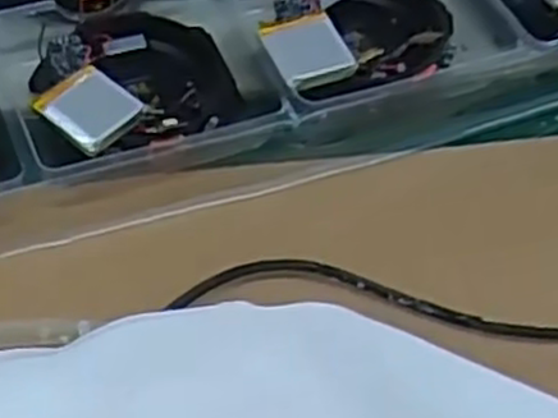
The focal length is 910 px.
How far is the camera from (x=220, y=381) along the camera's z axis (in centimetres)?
19.9

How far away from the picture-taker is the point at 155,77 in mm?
262

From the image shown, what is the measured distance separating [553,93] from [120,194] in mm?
135

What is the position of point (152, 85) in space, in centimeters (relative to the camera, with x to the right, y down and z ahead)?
(-3.6, -3.5, 26.1)

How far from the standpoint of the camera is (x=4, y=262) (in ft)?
0.736

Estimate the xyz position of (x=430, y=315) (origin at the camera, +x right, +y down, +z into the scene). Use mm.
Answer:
(36, 26, 231)

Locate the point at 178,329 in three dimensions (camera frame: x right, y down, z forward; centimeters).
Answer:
(-2.3, 2.7, 20.3)

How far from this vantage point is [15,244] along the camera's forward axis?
0.745 ft

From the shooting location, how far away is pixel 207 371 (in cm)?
19.9

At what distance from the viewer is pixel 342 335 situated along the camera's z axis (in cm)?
21.3

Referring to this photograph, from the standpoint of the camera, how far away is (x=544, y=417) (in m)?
0.209

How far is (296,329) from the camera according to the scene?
21.1 cm

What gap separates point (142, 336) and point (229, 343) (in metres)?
0.020

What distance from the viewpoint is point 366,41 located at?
284 mm
